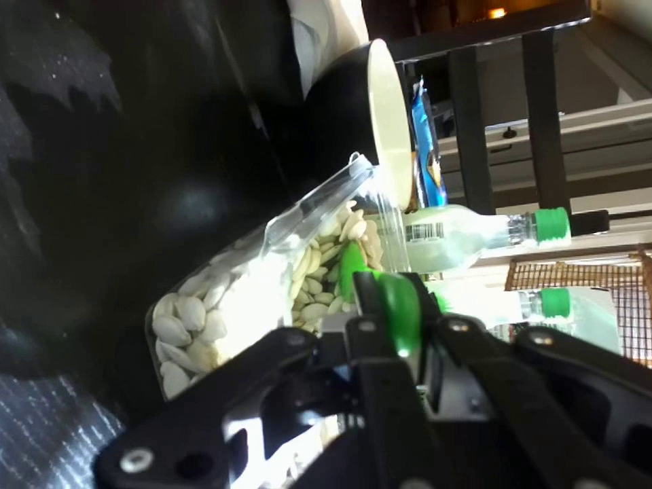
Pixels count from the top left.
<question>does the spot at pixel (610, 39) sit further than 800 centimetres away from the lens</question>
<answer>No</answer>
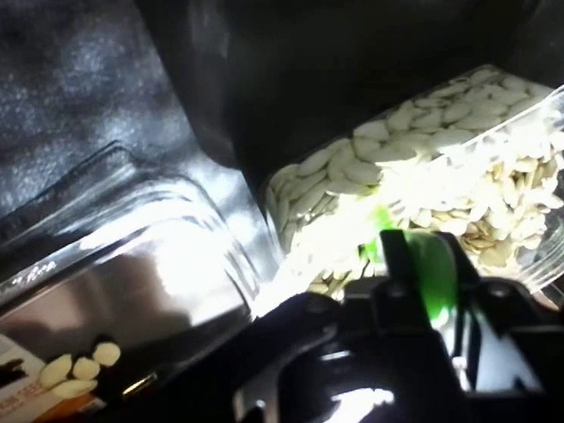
<question>does the green spoon seen at (434, 280) sit further than 22 centimetres away from the lens</question>
<answer>No</answer>
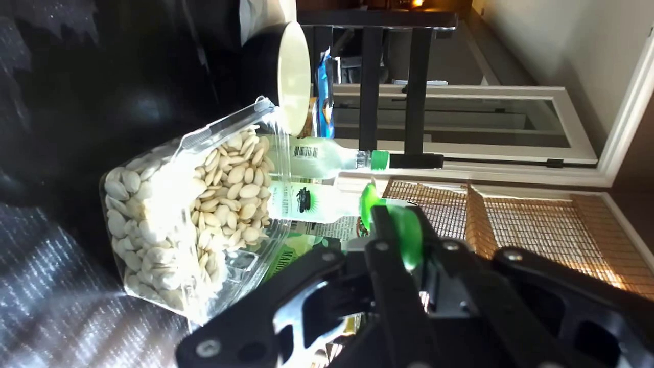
<question>does the green spoon seen at (409, 235) sit further than 20 centimetres away from the lens</question>
<answer>No</answer>
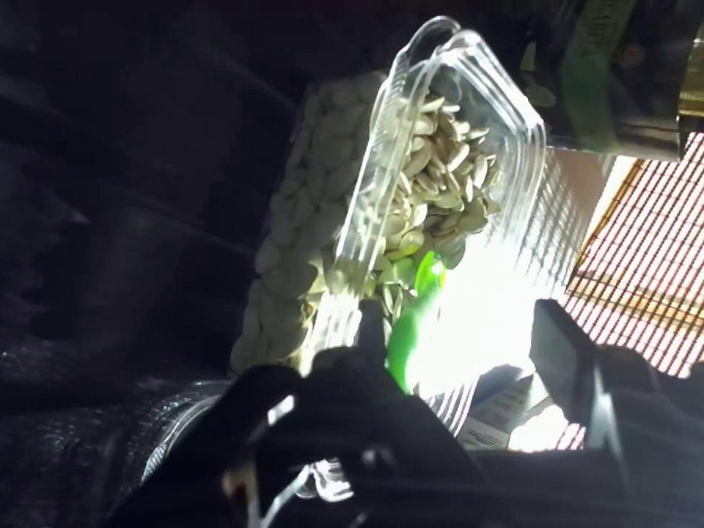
<question>does the spot at pixel (581, 408) sit further than 9 centimetres away from the lens</question>
<answer>Yes</answer>
